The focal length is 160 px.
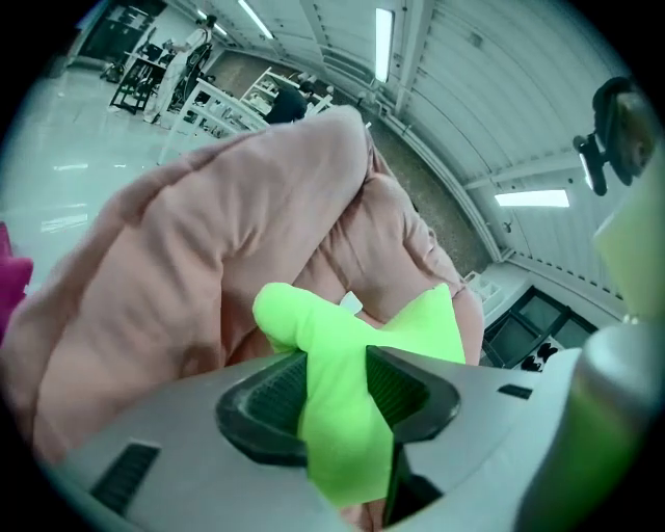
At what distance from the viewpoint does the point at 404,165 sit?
2.692m

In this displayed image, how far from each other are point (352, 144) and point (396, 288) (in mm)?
260

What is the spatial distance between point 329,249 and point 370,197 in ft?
0.384

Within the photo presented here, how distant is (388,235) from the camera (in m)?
0.266

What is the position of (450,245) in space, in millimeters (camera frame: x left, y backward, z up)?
(-2486, -2950, 518)

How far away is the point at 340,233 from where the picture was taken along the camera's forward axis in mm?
262

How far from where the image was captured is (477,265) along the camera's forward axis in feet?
9.527

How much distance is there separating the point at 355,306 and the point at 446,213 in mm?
3590

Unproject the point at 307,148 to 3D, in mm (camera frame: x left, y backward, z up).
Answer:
(32, -148, 135)

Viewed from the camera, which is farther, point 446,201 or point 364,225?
point 446,201

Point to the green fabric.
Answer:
[338, 416]

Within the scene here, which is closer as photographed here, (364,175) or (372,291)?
(364,175)

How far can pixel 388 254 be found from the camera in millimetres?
274

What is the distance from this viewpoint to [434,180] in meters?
2.646

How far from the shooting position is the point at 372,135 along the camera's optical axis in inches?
102.83

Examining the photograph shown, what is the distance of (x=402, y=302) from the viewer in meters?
0.307

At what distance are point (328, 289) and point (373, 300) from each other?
0.317 feet

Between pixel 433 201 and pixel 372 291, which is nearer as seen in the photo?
pixel 372 291
